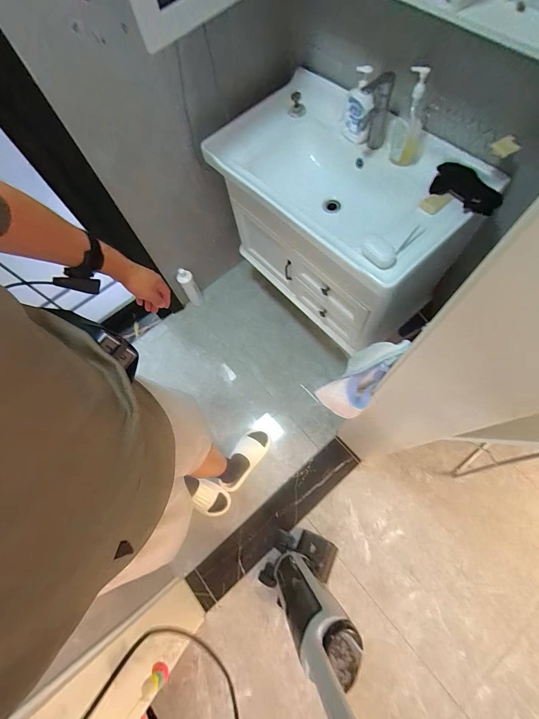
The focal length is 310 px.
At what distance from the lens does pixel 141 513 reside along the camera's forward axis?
1.315 feet

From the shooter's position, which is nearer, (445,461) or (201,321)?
(445,461)

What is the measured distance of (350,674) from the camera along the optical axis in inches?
25.80

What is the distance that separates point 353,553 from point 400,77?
5.188 ft

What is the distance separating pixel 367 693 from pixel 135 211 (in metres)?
2.22

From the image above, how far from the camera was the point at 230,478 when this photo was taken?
1.35 m

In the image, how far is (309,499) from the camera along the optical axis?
137.0 centimetres

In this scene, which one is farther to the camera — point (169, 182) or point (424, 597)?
point (169, 182)

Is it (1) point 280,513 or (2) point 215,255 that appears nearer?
(1) point 280,513

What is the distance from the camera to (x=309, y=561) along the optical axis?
1.24m

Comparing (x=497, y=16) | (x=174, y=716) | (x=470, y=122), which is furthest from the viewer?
(x=174, y=716)

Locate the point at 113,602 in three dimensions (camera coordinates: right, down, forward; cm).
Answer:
(-42.4, 66.0, 85.0)

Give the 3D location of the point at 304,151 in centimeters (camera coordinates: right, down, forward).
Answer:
(12.5, -74.0, 111.5)

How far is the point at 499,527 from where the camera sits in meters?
1.29

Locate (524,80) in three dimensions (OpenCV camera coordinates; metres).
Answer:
(0.536, -0.585, 0.656)

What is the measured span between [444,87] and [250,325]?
115.1cm

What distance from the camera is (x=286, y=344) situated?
161.7 cm

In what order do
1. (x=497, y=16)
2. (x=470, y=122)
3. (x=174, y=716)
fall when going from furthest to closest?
(x=174, y=716) → (x=470, y=122) → (x=497, y=16)

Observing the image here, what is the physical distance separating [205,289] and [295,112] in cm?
95.2

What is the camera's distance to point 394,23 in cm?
68.8

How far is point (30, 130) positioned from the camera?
91.1cm

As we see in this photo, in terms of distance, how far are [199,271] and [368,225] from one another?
3.427ft

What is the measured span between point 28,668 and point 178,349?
1.51m
